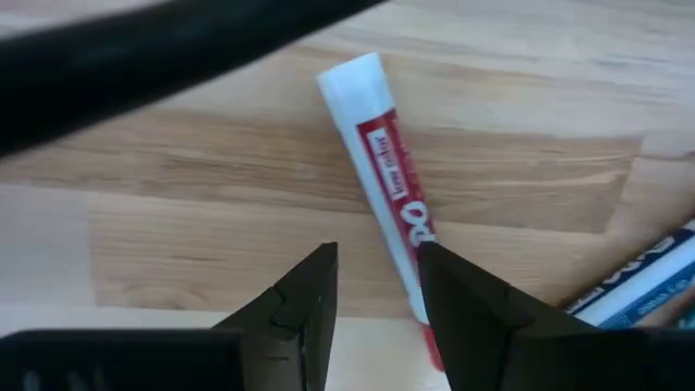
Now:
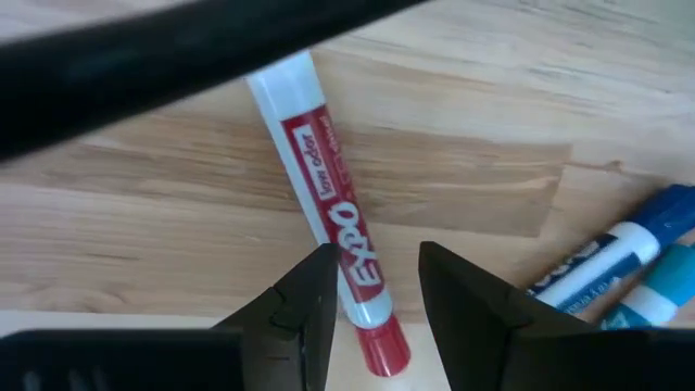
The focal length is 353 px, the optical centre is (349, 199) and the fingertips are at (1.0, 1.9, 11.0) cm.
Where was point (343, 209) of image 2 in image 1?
[413, 208]
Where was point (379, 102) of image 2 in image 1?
[442, 103]
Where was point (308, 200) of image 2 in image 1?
[380, 200]
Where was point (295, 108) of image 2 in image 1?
[368, 112]
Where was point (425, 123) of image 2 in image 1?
[487, 121]
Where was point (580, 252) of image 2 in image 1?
[653, 248]
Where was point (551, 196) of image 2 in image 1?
[619, 190]
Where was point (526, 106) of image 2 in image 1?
[592, 100]
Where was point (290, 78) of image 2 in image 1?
[361, 84]
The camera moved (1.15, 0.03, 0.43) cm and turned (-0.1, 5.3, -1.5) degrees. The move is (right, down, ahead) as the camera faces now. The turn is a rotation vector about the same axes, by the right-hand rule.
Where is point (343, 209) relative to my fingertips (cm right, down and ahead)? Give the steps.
In image 1: (413, 208)
Lens distortion: small
Corrected for the turn = (413, 208) rotated by (0.1, -5.3, 1.5) degrees = (379, 209)
Parallax in x = 379 - 343 = 36 px
Pixels from centre = 379 - 349 = 30 px
Depth = (focal length · move right - pixels from centre · move ahead) / parallax = (353 · 1.15 - 30 · 0.43) / 36 = (405.95 - 12.9) / 36 = 393.05 / 36 = 10.9 cm
Right of the camera = (x - centre x) · depth / focal length = (343 - 349) · 10.9 / 353 = -0.2 cm
Down from the camera = (y - centre y) · depth / focal length = (209 - 199) · 10.9 / 353 = 0.3 cm
From the fingertips = (right, down, depth) - fingertips = (-0.2, 0.3, 10.9) - (1.0, 1.9, 11.0) = (-1.2, -1.6, -0.1) cm
Is that point where the fingertips would close? maybe
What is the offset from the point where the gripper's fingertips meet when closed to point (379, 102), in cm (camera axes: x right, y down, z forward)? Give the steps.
In image 1: (442, 103)
Lens distortion: small
Corrected for the turn = (442, 103) rotated by (0.1, -5.3, 1.5) degrees = (410, 106)
Parallax in x = 410 - 379 = 31 px
Pixels from centre = 410 - 349 = 61 px
Depth = (focal length · move right - pixels from centre · move ahead) / parallax = (353 · 1.15 - 61 · 0.43) / 31 = (405.95 - 26.23) / 31 = 379.72 / 31 = 12.2 cm
Right of the camera = (x - centre x) · depth / focal length = (379 - 349) · 12.2 / 353 = 1.0 cm
Down from the camera = (y - centre y) · depth / focal length = (102 - 199) · 12.2 / 353 = -3.4 cm
From the fingertips = (right, down, depth) - fingertips = (1.0, -3.4, 12.2) - (1.0, 1.9, 11.0) = (0.0, -5.3, 1.2) cm
Is that point where the fingertips would close? no
